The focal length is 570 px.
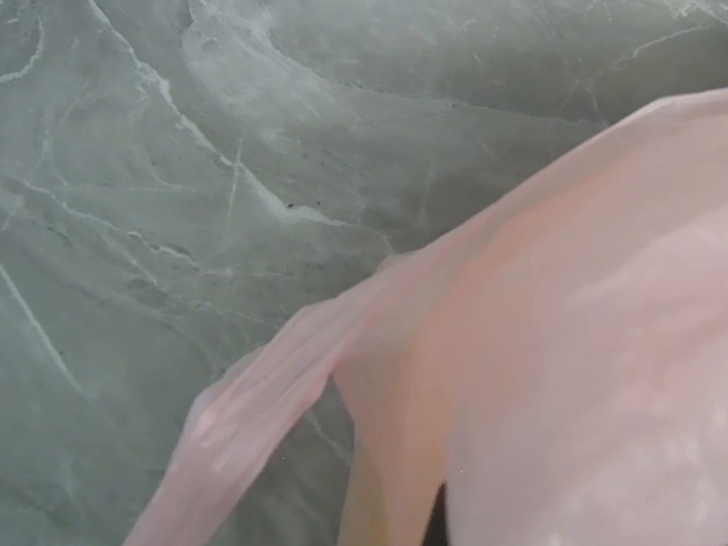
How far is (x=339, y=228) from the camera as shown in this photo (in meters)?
0.208

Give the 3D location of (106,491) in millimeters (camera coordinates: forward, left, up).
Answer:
(188, 69, -55)

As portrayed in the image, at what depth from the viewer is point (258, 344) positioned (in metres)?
0.198

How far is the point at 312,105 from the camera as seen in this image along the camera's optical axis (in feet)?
0.729

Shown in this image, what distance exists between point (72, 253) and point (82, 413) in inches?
1.89

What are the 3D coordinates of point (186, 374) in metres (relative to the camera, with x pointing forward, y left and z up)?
(0.196, 0.052, -0.028)

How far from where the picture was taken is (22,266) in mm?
207

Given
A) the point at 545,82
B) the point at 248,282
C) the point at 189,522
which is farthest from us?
the point at 545,82

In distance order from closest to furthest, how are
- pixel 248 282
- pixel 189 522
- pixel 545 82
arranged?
pixel 189 522
pixel 248 282
pixel 545 82

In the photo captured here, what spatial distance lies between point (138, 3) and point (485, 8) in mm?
140

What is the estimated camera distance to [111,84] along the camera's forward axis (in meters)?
0.226

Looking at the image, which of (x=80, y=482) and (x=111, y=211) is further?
(x=111, y=211)

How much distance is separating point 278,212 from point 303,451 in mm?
74

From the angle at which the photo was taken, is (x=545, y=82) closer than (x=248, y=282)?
No

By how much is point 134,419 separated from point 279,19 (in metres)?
0.145

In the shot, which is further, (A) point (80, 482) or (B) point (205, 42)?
(B) point (205, 42)

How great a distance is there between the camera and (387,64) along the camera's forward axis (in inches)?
8.96

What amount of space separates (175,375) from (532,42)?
0.180 m

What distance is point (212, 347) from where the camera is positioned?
0.198 m

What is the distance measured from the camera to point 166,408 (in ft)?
0.635

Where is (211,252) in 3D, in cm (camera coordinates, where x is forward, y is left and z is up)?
(20.7, 4.9, 0.8)

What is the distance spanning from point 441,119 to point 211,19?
99mm

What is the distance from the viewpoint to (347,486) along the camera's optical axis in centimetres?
18.6
